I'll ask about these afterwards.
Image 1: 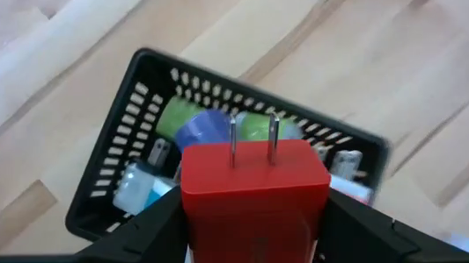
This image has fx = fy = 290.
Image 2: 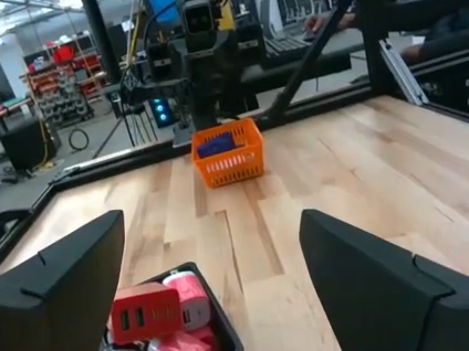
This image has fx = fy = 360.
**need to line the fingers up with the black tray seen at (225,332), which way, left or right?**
right

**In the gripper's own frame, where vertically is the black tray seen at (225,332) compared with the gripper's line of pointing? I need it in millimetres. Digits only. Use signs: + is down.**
136

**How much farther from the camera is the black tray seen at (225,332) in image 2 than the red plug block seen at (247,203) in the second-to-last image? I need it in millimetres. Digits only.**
159

